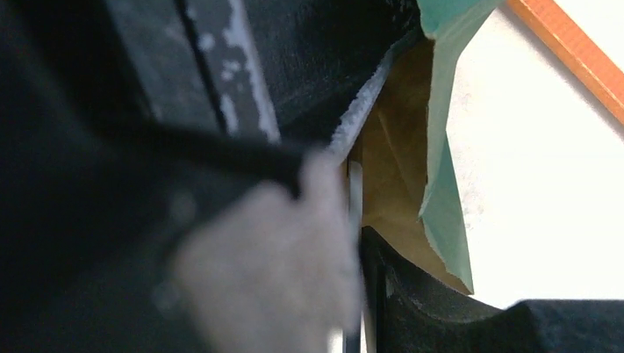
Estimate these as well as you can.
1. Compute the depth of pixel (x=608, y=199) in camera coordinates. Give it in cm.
around 25.1 cm
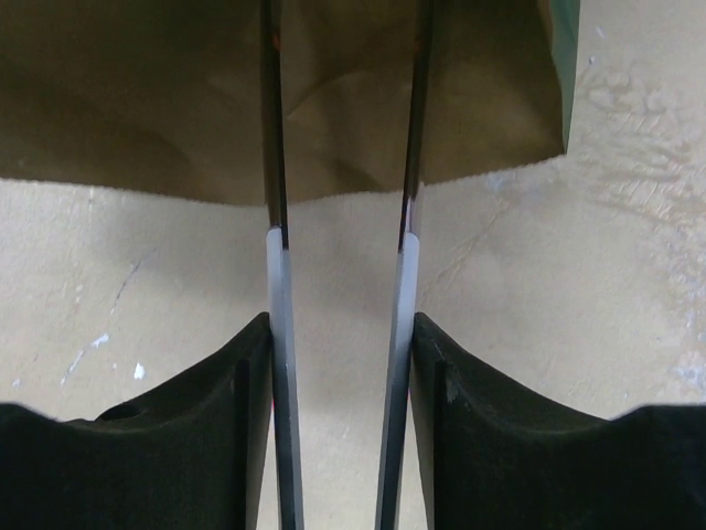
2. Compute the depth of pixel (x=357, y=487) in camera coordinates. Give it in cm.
around 23.0 cm
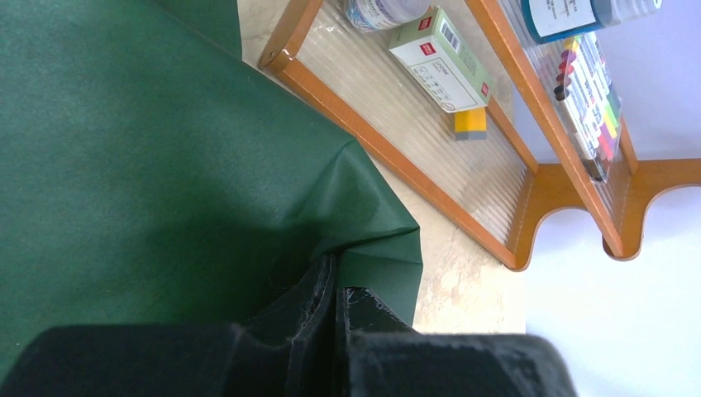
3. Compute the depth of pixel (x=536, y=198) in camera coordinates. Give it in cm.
around 58.9 cm
